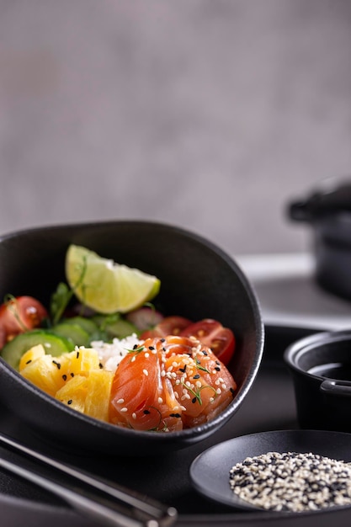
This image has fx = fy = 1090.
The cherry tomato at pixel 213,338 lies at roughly 55.7 cm from the camera.
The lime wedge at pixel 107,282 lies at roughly 60.4 cm from the camera.
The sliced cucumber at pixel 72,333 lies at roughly 58.1 cm from the camera.
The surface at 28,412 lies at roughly 47.7 cm from the camera.
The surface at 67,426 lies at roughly 46.3 cm from the camera.
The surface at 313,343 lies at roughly 56.1 cm from the camera.
